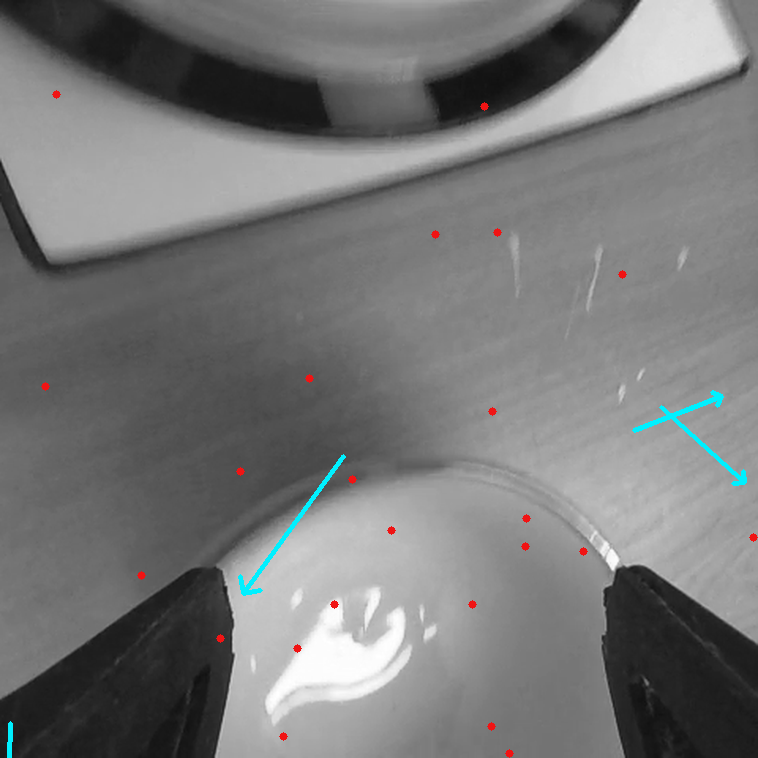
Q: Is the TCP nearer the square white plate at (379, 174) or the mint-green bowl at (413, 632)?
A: The mint-green bowl
